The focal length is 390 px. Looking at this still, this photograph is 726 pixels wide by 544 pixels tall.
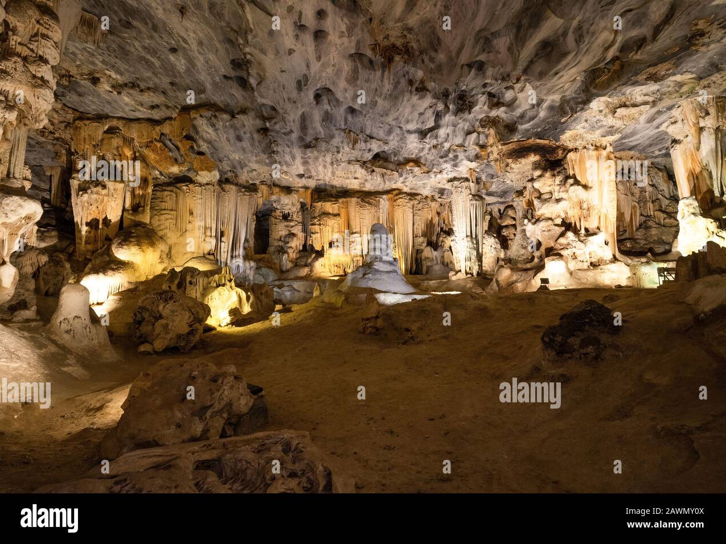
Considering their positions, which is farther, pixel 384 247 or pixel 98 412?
pixel 384 247

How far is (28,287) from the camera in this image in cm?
1217

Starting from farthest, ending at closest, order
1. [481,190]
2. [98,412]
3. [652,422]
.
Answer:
[481,190] > [98,412] > [652,422]

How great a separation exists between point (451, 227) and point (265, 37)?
14.9 m

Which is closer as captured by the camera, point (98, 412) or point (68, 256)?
point (98, 412)

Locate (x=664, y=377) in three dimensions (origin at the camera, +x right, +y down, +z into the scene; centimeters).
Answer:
(347, 121, 444)

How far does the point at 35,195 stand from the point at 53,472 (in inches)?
761

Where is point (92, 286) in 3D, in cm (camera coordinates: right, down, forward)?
(-977, 53, 1392)

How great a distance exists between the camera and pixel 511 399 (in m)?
5.33

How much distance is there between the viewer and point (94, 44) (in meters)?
10.2

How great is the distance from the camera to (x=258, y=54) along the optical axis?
34.3 ft

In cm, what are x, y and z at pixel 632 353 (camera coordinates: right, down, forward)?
(357, 108, 511)

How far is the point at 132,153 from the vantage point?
1609 cm

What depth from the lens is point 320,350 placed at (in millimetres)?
9427

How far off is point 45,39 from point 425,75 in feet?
28.6

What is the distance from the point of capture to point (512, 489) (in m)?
3.31

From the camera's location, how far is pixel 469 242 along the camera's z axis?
19120 millimetres

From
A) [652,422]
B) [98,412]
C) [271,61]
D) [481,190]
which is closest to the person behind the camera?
[652,422]

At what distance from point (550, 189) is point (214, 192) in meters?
15.3

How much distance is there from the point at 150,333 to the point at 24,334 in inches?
118

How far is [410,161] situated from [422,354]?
438 inches

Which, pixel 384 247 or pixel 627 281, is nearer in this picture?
pixel 627 281

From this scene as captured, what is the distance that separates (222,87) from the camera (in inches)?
481
